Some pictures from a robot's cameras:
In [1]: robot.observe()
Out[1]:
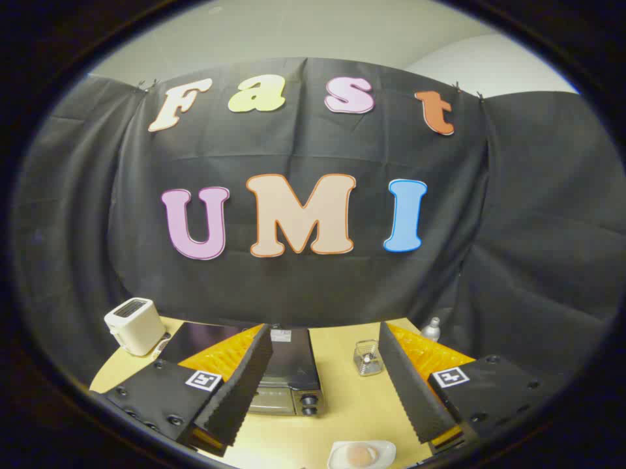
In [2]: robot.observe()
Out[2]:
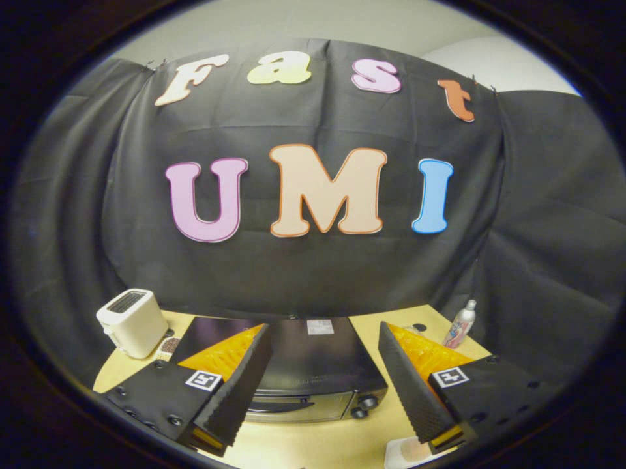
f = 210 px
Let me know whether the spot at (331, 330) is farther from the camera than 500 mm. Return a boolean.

false

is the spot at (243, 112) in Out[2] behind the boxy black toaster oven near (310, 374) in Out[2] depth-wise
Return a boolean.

true

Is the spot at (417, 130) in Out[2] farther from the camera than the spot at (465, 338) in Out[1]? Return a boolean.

false

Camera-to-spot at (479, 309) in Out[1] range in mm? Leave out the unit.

742

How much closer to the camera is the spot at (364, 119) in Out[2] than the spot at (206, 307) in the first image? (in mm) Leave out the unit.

162

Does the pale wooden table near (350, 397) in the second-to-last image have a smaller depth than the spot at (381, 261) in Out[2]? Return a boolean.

true

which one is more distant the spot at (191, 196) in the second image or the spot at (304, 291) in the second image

spot at (304, 291) in the second image

